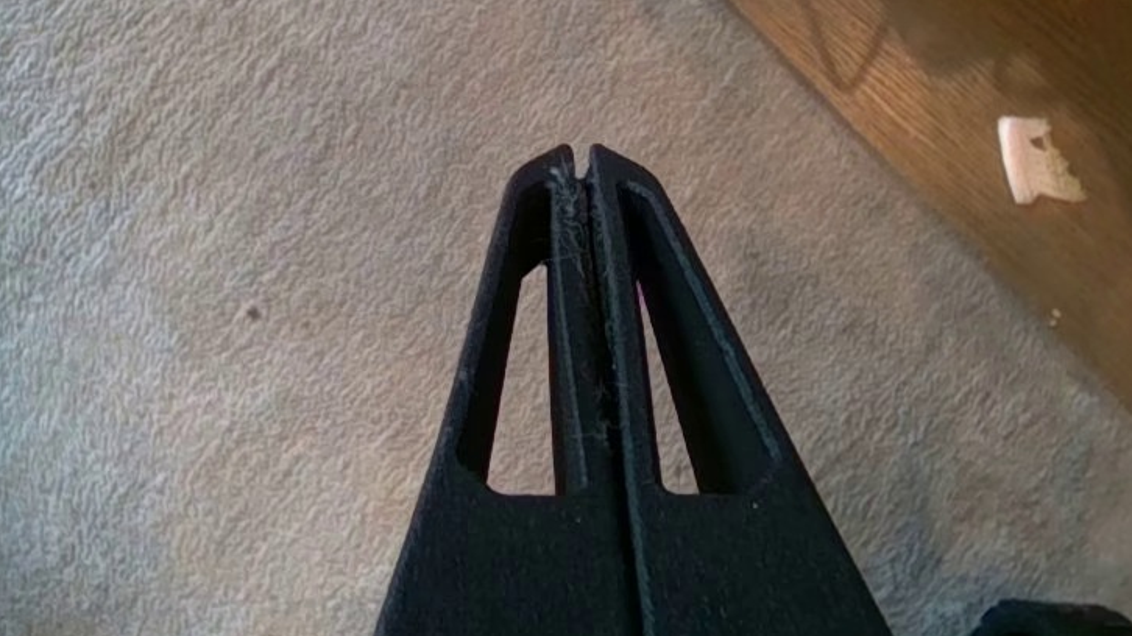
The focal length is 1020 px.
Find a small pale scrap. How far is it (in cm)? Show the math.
Location: (1036, 169)
Endpoints: (1029, 118), (1049, 197)
Size in pixels = √((1049 - 1029)² + (197 - 118)²) = 81 px
Real size ≈ 5.0 cm
Distance from the camera = focal length · real size / size in pixels = 1020 · 5.0 / 81 = 63.0 cm
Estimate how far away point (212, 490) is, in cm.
62.1
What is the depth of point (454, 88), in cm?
60.8
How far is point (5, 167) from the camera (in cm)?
60.6
